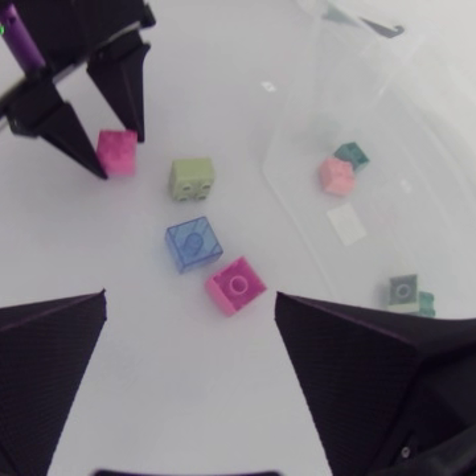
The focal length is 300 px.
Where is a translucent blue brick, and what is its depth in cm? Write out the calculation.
Position in the image: (193, 243)
Endpoints: (184, 222), (202, 265)
Size in pixels = √((202 − 184)² + (265 − 222)²) = 47 px
Physical size ≈ 3.4 cm
Distance from the camera = focal length × physical size ÷ size in pixels = 300 × 3.4 ÷ 47 = 21.7 cm
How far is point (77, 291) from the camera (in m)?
0.20
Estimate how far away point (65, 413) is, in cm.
7.2
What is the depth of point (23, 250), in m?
0.21
